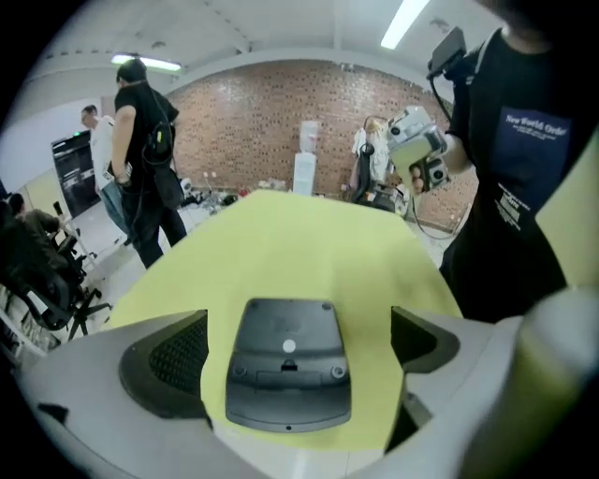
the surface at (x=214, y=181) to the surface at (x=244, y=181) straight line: 75 centimetres
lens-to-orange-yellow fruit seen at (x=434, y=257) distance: orange-yellow fruit not visible
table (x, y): (x=309, y=253)
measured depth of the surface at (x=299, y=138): 184 centimetres
